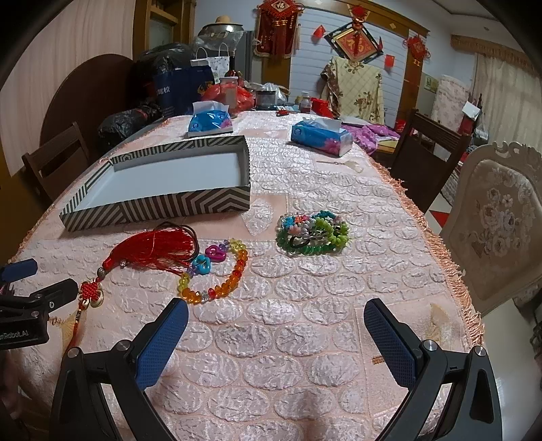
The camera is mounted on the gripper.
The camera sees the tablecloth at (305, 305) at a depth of 0.178 meters.
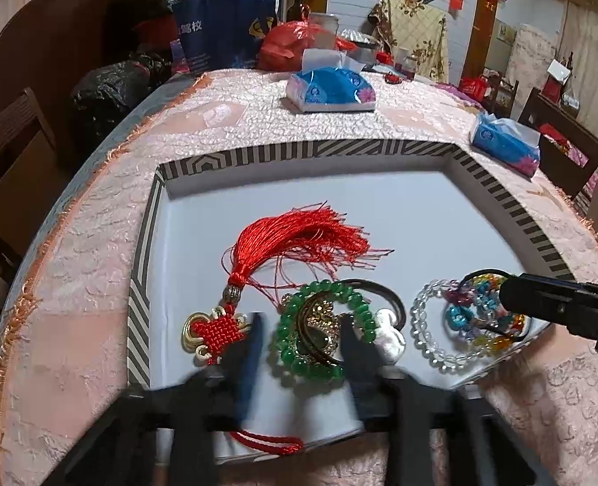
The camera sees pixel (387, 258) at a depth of 0.193 meters.
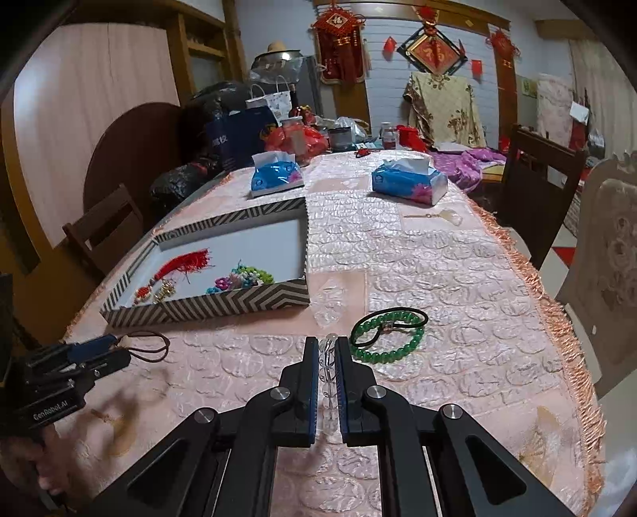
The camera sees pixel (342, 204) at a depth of 0.454 meters.
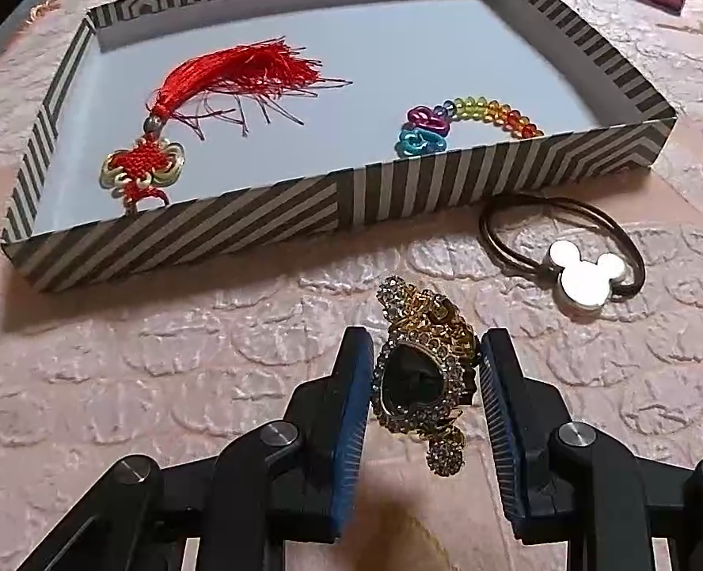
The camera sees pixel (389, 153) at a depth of 0.235 meters.
